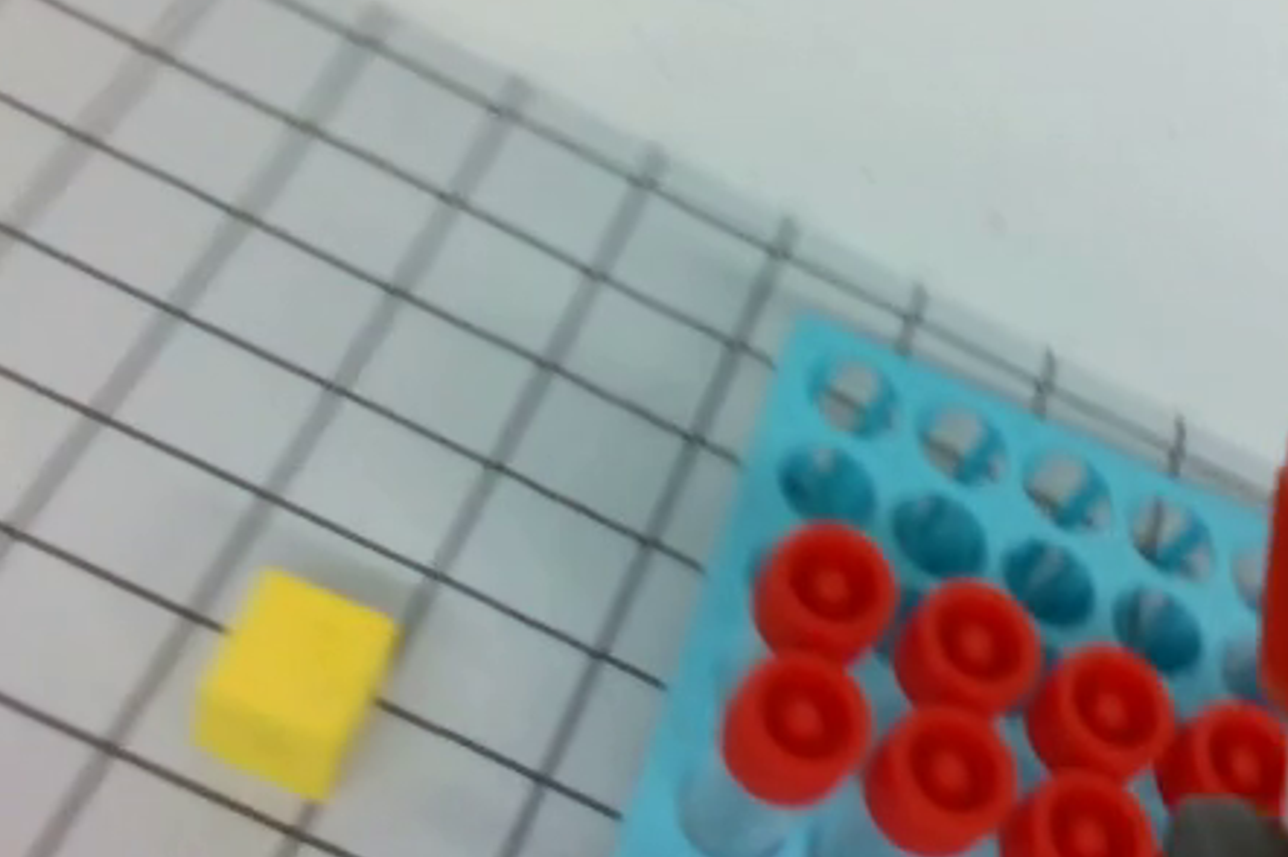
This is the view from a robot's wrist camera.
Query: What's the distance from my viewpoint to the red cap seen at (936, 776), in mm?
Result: Depth: 376 millimeters.
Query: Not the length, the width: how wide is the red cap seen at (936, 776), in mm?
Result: I'd say 31 millimeters.
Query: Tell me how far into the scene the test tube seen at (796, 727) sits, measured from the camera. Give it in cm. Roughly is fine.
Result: It's about 37 centimeters away.
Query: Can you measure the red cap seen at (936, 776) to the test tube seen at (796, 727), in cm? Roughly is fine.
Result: ~3 centimeters
